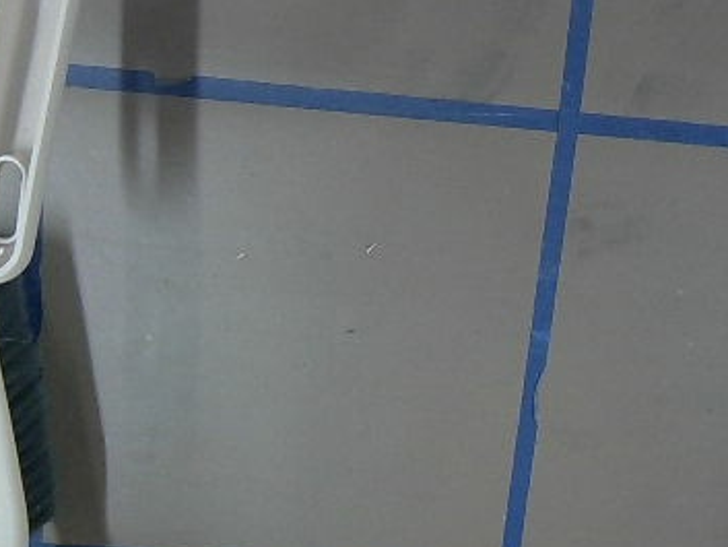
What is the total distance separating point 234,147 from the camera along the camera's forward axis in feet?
1.471

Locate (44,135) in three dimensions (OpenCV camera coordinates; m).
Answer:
(-0.118, -0.051, 0.368)

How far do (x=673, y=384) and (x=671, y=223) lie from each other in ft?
0.268

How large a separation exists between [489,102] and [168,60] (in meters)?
0.146

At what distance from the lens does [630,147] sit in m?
0.439

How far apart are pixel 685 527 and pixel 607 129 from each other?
0.211 m

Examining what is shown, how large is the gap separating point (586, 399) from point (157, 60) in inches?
10.19

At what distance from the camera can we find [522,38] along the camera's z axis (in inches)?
16.97

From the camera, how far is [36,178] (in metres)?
0.369

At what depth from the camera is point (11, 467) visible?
1.416ft

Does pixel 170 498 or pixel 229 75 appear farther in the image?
pixel 170 498

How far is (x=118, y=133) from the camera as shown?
449 mm

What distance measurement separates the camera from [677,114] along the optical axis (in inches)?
17.12

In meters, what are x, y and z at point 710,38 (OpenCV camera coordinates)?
(0.158, -0.108, 0.427)

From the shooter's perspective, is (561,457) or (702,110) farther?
(561,457)

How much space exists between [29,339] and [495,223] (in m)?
0.229

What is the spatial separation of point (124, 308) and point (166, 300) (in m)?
0.020

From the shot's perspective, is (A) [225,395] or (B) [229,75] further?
(A) [225,395]

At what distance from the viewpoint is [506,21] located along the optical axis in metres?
0.430

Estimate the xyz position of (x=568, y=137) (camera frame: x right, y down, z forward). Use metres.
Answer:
(0.095, -0.063, 0.440)

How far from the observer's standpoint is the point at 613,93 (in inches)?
17.10
